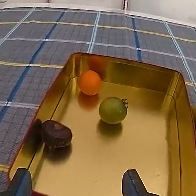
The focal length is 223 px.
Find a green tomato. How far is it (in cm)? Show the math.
Position in the image: (113, 109)
Opposite edges: (98, 111), (127, 111)
Size in pixels = 127 − 98 = 29 px
Actual size ≈ 3.7 cm
Distance = focal length × actual size ÷ size in pixels = 223 × 3.7 ÷ 29 = 28.5 cm
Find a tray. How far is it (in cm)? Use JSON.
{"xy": [190, 145], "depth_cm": 22.5}
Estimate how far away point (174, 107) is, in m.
0.316
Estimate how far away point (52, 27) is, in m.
0.529
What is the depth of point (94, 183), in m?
0.236
